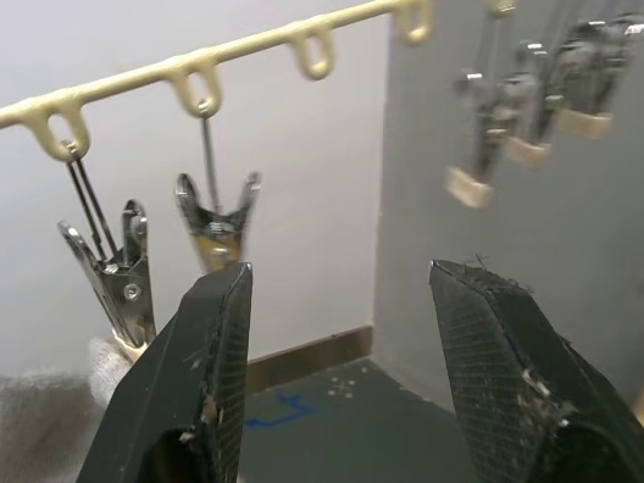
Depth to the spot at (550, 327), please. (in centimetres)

7

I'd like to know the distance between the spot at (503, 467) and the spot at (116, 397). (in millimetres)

57

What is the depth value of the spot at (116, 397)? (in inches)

3

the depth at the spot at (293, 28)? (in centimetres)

17

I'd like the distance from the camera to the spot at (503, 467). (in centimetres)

7

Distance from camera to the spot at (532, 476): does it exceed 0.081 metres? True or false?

False

